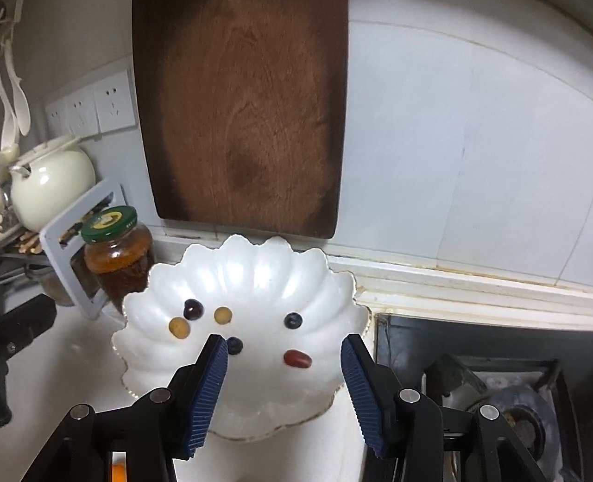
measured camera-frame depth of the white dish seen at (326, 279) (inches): 14.2
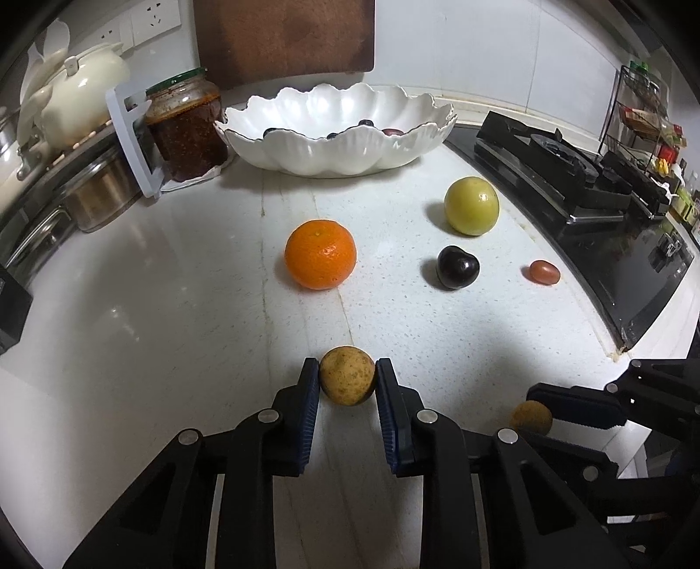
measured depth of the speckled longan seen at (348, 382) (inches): 4.2
